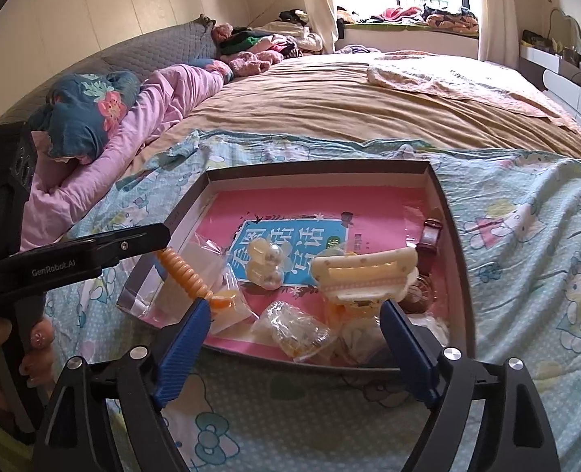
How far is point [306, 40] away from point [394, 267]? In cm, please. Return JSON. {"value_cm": 231.6}
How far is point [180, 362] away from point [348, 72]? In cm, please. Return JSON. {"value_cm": 104.2}
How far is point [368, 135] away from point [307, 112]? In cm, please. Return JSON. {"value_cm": 20.3}
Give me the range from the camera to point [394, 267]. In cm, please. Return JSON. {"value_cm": 15.0}
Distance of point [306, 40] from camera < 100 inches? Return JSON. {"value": true}
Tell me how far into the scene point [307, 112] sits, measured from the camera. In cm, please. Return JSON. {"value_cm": 54.0}
